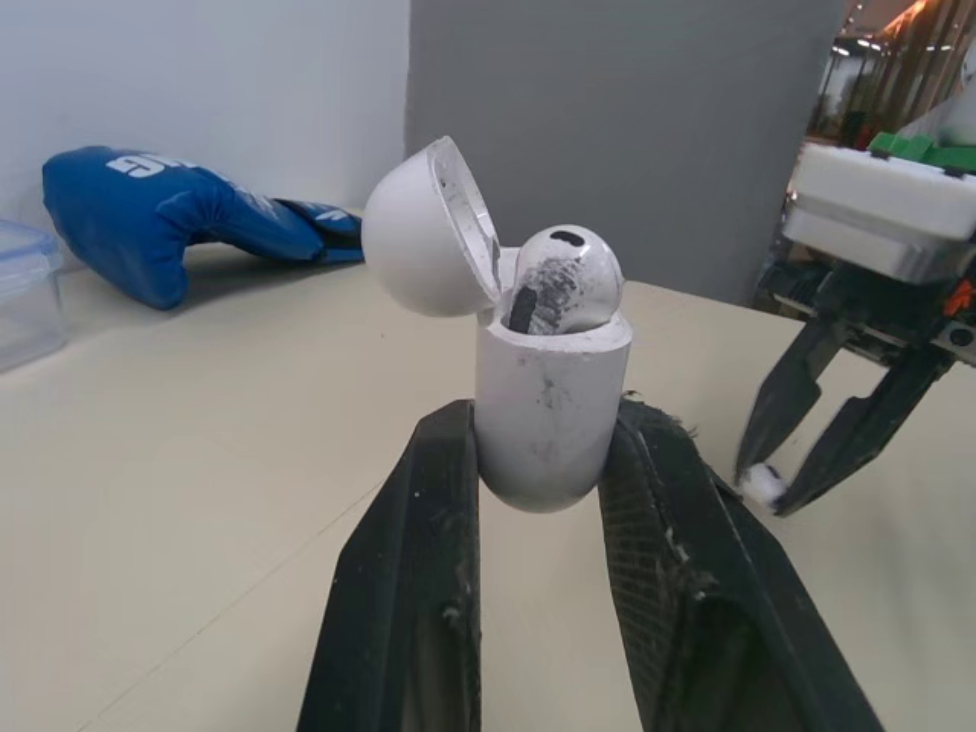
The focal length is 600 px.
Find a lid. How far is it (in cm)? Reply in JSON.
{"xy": [429, 229], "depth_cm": 7.2}
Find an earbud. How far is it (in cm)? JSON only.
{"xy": [568, 290], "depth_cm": 7.4}
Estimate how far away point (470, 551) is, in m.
0.063
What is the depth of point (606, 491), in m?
0.084
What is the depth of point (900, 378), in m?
0.193
